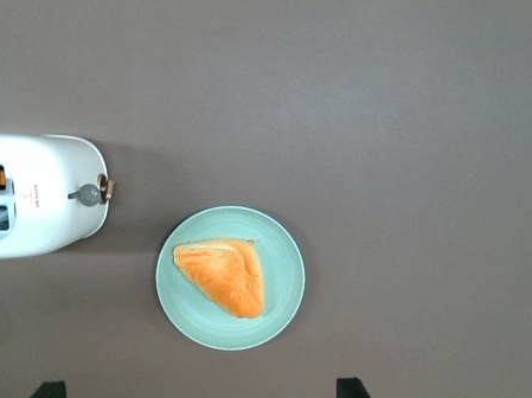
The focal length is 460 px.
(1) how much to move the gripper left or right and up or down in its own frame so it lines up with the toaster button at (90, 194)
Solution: left by 14.6 centimetres and up by 3.6 centimetres
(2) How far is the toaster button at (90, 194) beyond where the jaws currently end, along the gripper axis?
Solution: ~33.9 centimetres
